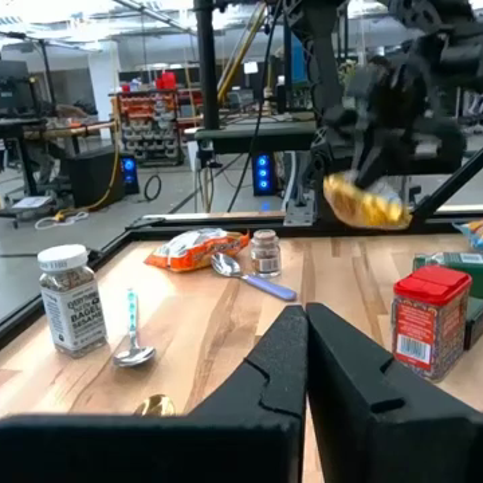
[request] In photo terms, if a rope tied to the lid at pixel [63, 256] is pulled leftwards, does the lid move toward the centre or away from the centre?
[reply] away from the centre
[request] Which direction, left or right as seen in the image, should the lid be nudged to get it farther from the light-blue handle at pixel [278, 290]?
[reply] left
